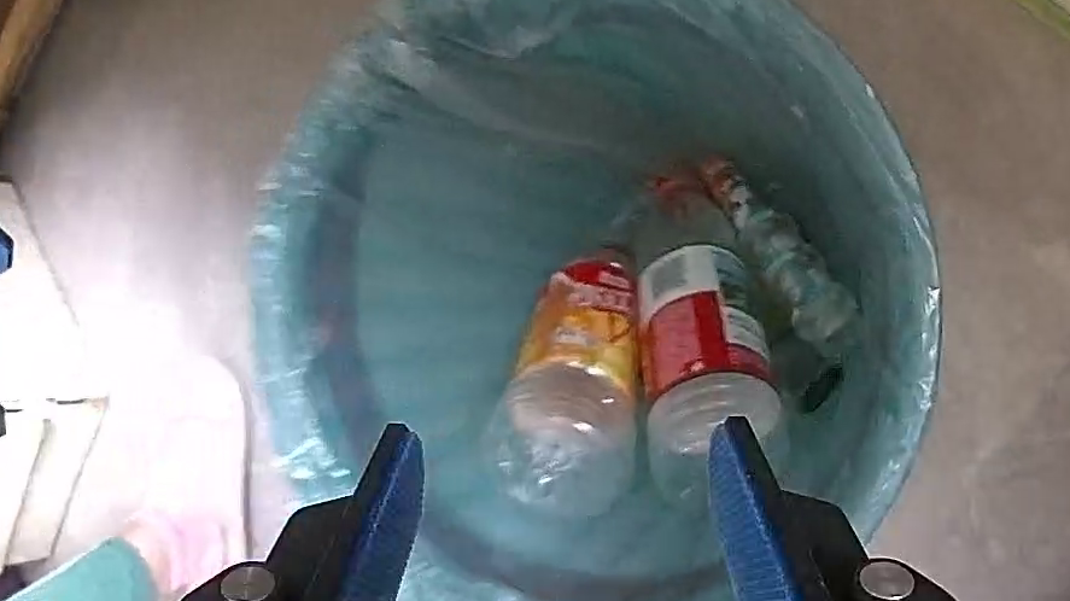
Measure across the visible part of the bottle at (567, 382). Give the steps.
Actual size ≈ 6.0 cm
Endpoints: (509, 382), (637, 382)
Apparent size = 637 - 509 = 128 px
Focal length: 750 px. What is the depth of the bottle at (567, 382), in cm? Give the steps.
Depth = focal length × actual size / apparent size = 750 × 6.0 / 128 = 35.2 cm
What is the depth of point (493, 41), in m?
0.259
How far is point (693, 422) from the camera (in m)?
0.324
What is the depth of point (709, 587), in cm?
23.3
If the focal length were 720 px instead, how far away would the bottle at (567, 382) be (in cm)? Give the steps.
Depth = focal length × actual size / apparent size = 720 × 6.0 / 128 = 33.8 cm
